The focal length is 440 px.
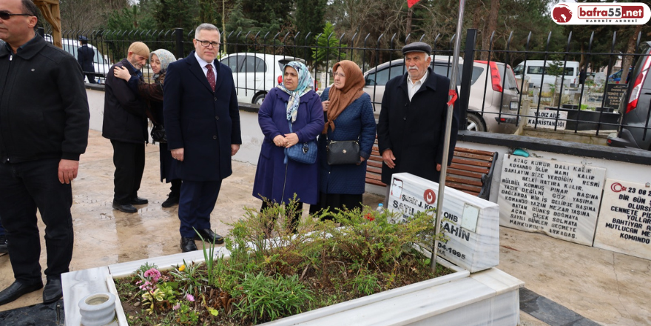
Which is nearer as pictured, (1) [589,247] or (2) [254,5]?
(1) [589,247]

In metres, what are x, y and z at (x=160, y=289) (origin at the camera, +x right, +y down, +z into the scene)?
(-0.78, 0.60, 2.07)

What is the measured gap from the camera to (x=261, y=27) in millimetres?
26234

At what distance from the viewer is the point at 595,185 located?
157 inches

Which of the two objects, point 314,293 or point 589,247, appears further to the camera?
point 589,247

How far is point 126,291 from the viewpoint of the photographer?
2.16 metres

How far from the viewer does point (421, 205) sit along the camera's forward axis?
9.13ft

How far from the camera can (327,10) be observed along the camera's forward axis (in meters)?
27.0

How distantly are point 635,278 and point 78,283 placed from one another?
12.7ft

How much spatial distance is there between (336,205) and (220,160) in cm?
104

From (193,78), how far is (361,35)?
22852 millimetres

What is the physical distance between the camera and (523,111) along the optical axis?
32.5 feet

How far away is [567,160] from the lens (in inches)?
164

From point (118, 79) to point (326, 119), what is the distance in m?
2.10

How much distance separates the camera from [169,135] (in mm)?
3334

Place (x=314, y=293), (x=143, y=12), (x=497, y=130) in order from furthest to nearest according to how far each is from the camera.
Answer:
1. (x=143, y=12)
2. (x=497, y=130)
3. (x=314, y=293)

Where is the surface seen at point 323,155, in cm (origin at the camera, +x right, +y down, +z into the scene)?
(-2, -7, 370)

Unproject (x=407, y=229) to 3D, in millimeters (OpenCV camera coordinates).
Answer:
(461, 373, 2463)

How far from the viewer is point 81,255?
346 cm

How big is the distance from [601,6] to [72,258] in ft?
16.3

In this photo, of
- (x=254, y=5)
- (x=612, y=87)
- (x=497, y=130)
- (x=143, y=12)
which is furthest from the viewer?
(x=143, y=12)

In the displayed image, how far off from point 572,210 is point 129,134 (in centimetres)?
434

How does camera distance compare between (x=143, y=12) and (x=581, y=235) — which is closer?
(x=581, y=235)
